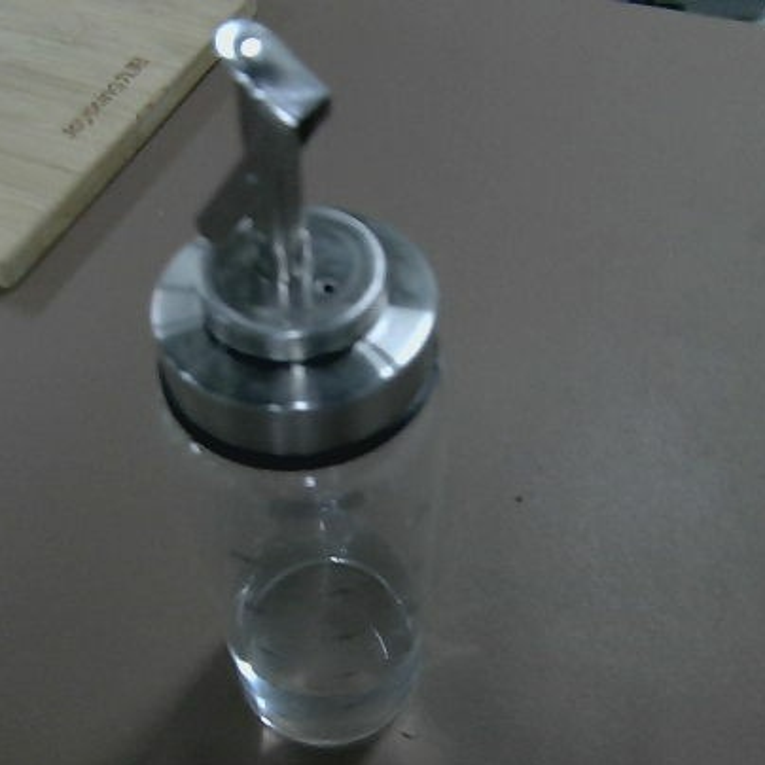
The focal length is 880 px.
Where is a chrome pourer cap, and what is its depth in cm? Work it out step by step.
Location: (294, 313)
Endpoints: (200, 229), (434, 285)
Size in the image = √((434 - 200)² + (285 - 229)²) = 241 px
Physical size ≈ 4.4 cm
Distance from the camera = focal length × physical size / size in the image = 880 × 4.4 / 241 = 16.1 cm
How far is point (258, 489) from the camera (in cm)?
16.9
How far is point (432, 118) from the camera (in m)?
0.444
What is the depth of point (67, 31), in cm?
47.6
